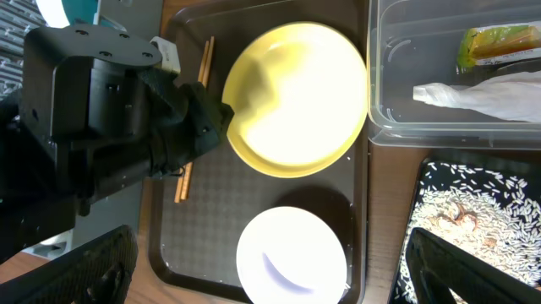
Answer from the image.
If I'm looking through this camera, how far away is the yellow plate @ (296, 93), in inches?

13.6 in, roughly.

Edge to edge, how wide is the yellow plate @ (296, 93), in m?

Something like 0.184 m.

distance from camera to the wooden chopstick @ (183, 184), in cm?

About 38.9 cm.

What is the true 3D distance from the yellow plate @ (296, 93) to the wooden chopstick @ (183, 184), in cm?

I'd say 20.2 cm.

